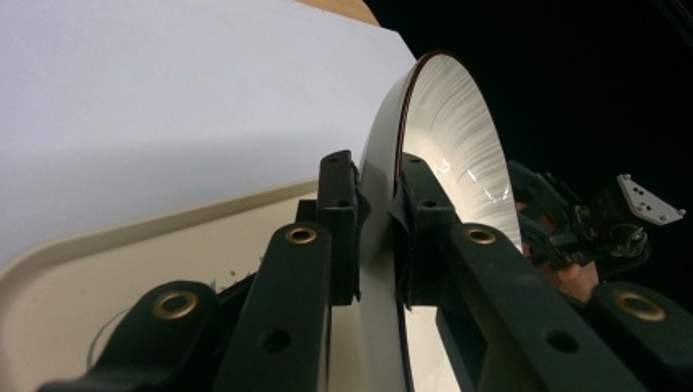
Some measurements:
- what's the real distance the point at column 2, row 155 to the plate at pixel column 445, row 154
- 21.7 centimeters.
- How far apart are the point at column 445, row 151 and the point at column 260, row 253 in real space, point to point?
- 12.8 centimeters.
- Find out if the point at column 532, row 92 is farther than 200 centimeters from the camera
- No.
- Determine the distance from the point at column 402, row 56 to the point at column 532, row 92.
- 33.1 centimeters.
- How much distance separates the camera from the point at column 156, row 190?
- 20.1 centimeters.
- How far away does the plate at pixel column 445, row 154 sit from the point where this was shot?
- 20.2 centimeters.
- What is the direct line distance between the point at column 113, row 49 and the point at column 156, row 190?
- 10.2 centimeters.
